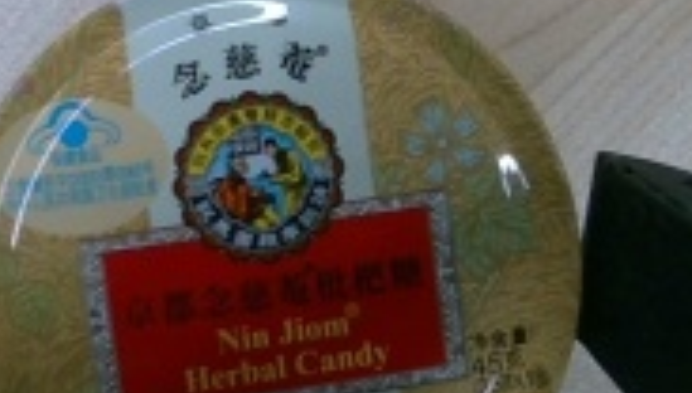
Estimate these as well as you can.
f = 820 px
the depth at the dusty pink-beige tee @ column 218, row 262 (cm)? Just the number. Not in view
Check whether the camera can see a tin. Yes
